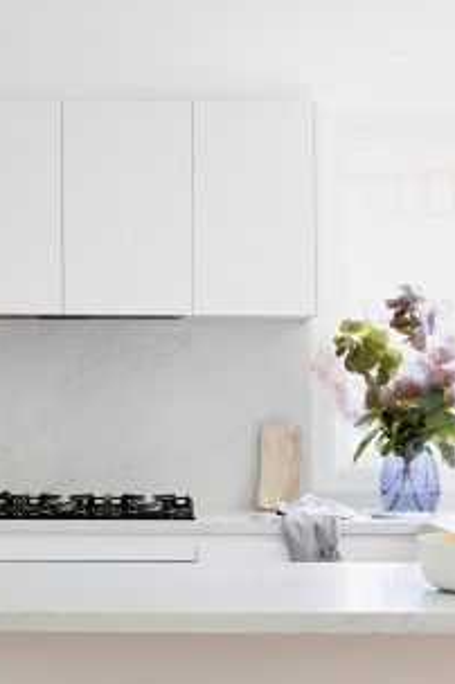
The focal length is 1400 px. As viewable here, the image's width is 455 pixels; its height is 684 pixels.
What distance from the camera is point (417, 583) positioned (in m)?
2.96

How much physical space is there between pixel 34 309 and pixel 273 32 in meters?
1.35

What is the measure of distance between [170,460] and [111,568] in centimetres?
227

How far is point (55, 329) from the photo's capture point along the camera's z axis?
17.8ft

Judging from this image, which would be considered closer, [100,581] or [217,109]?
[100,581]

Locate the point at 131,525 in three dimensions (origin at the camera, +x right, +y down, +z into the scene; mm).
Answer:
(-330, 633, 4799)

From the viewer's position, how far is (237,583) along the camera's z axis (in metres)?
2.92

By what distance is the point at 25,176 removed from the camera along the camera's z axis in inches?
198

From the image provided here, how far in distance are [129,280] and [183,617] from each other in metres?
2.65

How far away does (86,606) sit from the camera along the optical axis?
258 centimetres

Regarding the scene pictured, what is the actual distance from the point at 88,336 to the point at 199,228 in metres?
0.68

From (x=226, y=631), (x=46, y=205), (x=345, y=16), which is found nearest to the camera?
(x=226, y=631)

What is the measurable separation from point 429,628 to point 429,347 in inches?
115

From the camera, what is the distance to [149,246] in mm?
5072

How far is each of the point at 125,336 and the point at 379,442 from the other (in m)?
1.06

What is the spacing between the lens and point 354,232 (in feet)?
18.6

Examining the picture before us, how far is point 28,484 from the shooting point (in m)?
5.40

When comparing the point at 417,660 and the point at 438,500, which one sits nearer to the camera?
the point at 417,660

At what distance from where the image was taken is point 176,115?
511 centimetres

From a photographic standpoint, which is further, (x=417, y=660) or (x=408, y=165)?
(x=408, y=165)

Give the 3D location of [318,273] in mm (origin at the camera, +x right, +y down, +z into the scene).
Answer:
(340, -256, 5300)

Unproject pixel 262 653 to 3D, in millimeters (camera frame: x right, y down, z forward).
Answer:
(70, 632, 2827)

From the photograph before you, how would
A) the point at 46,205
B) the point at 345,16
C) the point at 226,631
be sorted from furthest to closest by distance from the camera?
the point at 46,205 → the point at 345,16 → the point at 226,631
